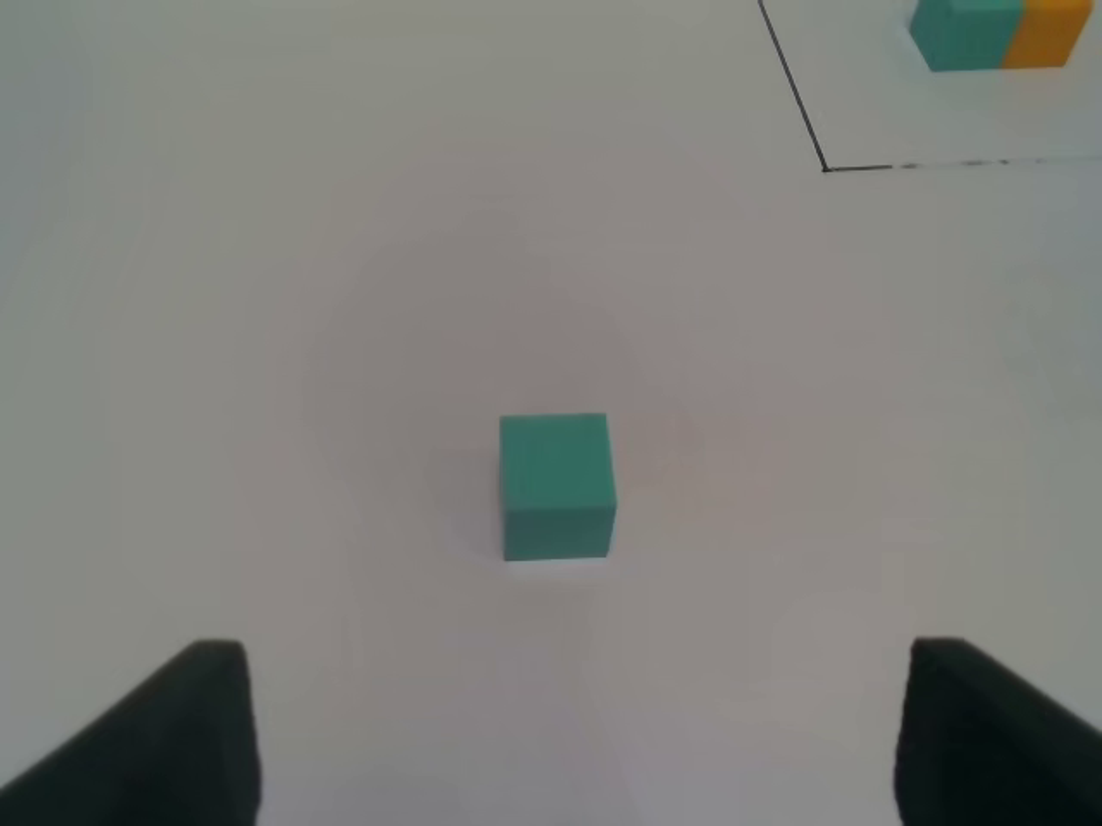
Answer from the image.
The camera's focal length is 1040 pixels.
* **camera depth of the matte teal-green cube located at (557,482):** 0.332 m
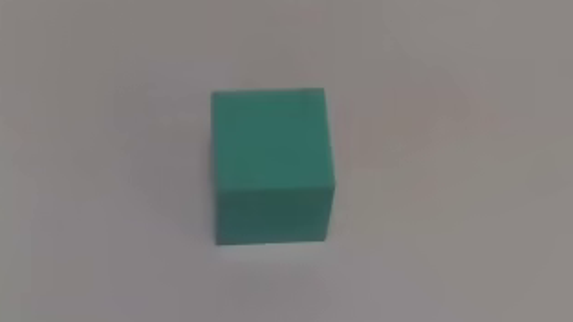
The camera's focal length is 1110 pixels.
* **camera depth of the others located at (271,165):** 0.331 m
